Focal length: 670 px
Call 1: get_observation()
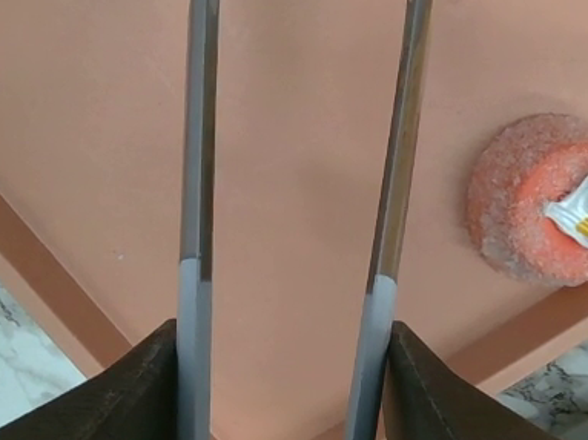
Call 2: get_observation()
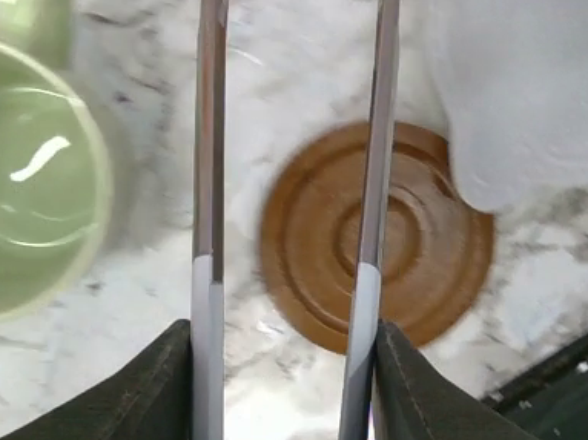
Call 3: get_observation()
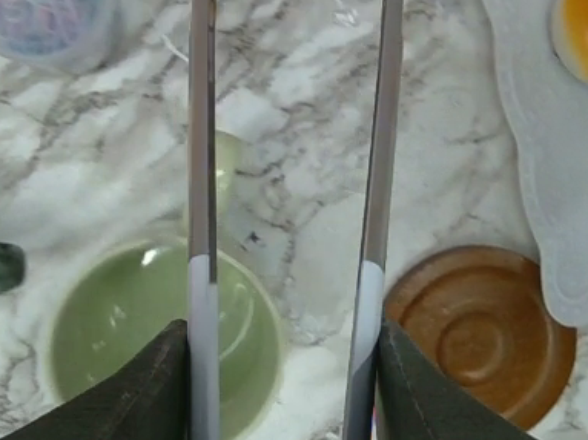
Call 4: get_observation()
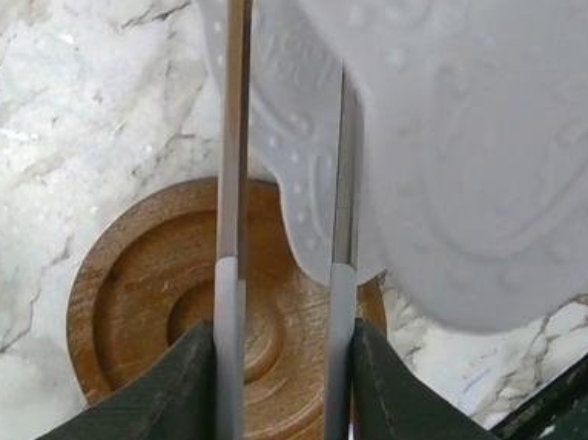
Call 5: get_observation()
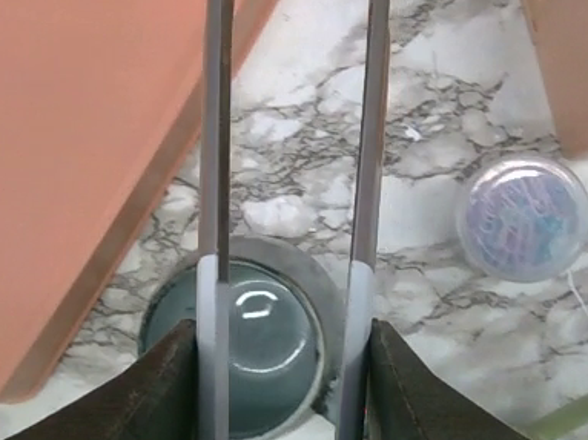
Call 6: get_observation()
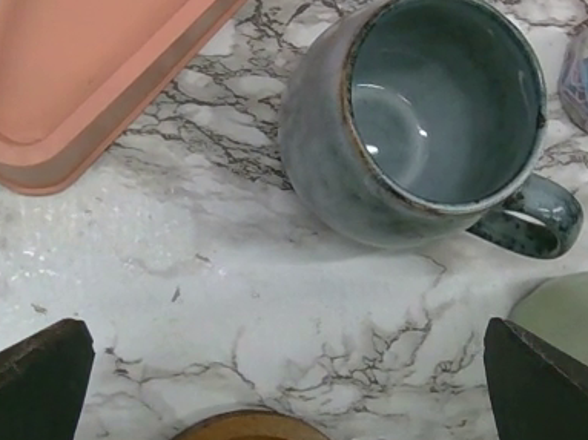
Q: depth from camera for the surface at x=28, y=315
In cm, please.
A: 27.4 centimetres
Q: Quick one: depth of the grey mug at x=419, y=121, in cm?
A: 31.1 centimetres
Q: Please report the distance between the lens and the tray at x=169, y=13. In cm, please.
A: 27.7 centimetres
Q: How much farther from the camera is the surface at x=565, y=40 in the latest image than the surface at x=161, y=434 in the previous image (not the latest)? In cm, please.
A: 25.1 centimetres
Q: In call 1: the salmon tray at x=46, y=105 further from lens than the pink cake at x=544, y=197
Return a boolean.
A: True
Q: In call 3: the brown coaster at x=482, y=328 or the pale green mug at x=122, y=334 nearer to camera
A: The pale green mug
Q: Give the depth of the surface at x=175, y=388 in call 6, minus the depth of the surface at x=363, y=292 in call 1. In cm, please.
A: 5.1 centimetres
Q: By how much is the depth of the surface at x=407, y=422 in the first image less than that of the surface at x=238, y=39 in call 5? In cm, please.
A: 24.5 centimetres
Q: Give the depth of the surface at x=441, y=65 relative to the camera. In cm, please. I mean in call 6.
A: 28.5 centimetres
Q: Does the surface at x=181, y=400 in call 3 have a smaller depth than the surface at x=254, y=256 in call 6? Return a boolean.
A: True
